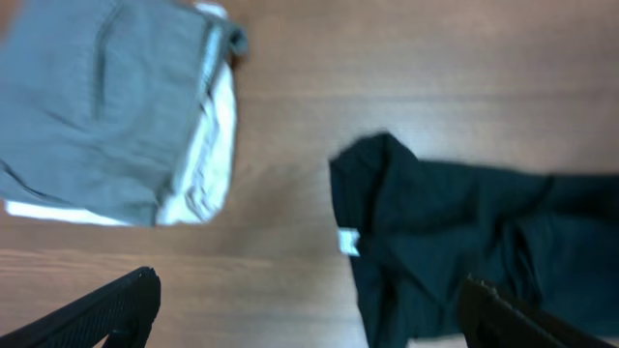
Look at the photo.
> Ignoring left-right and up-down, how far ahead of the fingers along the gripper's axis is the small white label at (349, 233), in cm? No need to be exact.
25
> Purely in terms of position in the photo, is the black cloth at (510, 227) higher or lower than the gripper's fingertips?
higher
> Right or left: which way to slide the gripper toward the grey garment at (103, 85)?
left
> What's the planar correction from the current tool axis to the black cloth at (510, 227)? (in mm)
right by 231, down by 141
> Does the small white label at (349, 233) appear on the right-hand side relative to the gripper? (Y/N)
Y
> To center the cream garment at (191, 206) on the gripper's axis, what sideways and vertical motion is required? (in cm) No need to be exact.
left by 15, down by 13
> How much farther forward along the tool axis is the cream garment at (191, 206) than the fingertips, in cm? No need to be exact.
26
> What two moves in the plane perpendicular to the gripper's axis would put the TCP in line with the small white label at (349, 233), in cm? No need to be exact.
right by 5, down by 17
